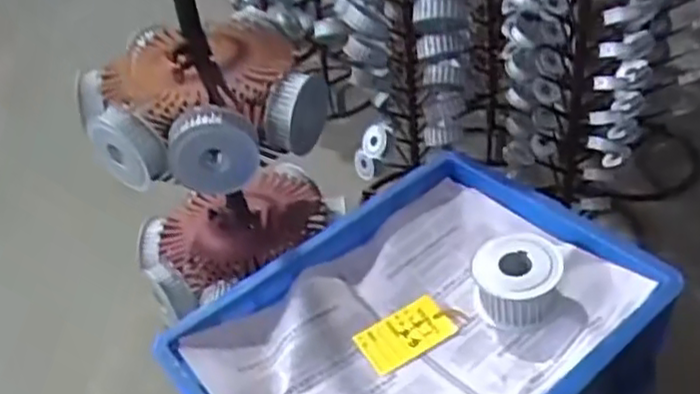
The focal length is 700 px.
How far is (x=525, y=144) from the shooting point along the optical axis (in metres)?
0.958

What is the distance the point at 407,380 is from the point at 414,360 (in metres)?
0.024

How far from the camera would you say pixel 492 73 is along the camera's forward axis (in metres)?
1.175

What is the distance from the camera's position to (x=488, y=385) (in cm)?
61.9

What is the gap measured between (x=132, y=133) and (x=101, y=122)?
33mm

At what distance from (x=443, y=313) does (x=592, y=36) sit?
0.414m

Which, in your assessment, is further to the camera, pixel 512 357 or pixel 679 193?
pixel 679 193

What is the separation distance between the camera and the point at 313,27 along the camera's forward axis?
1.240 meters

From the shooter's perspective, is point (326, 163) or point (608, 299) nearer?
point (608, 299)

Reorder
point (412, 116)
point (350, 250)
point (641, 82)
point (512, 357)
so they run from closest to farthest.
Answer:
point (512, 357), point (350, 250), point (641, 82), point (412, 116)

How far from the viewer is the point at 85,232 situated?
3.578ft

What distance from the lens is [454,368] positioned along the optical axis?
2.114 feet

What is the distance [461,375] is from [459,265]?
135 millimetres

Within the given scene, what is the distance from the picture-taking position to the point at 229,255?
3.119 ft

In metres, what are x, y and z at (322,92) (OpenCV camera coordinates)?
(-0.031, -0.120, 0.803)

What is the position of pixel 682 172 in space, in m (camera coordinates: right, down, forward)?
(0.532, -0.039, 1.122)

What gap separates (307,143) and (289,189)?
0.772 feet

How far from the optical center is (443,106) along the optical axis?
969mm

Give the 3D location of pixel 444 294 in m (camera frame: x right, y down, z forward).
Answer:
(0.096, 0.099, 0.711)

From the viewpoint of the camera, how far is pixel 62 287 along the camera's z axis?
1187mm

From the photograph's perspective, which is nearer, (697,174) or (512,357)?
(512,357)

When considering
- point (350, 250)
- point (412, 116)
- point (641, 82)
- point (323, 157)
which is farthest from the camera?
point (323, 157)

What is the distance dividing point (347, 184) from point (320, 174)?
56 mm
